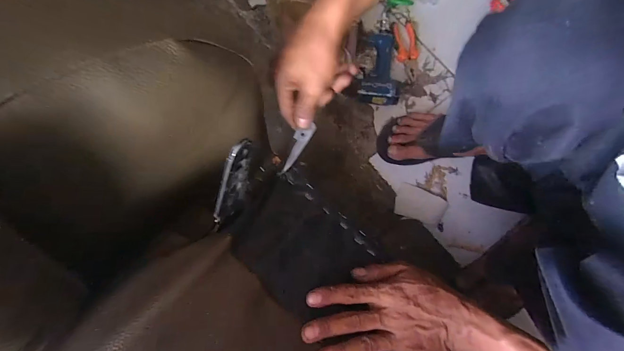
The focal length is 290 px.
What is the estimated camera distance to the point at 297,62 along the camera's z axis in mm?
305

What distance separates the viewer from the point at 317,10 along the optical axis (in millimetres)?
291

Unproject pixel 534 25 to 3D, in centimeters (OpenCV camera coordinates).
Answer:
(15.7, -10.6, 20.2)

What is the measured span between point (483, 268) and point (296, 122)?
1.538 ft

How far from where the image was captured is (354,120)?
0.656 m

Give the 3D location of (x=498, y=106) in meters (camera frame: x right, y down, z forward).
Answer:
(0.154, -0.057, 0.236)

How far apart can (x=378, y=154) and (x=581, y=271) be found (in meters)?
0.407

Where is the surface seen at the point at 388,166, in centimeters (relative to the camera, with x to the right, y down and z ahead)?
(16.4, -1.9, 61.6)

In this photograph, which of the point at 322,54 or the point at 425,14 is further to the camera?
the point at 425,14

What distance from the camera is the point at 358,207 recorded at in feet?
1.995

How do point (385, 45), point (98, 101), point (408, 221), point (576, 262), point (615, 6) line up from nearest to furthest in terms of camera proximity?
point (98, 101) < point (615, 6) < point (576, 262) < point (408, 221) < point (385, 45)

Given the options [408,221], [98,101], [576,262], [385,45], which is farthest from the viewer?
[385,45]

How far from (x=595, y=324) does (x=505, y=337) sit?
102 millimetres

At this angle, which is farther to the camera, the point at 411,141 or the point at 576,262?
the point at 411,141

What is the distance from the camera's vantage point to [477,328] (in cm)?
29.8

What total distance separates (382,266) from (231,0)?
733 mm

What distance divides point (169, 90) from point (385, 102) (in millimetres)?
517

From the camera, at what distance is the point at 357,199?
611 mm

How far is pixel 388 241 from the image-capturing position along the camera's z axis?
58.3cm

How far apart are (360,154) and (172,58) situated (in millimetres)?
483

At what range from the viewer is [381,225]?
595 millimetres

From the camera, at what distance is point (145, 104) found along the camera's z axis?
0.605 feet
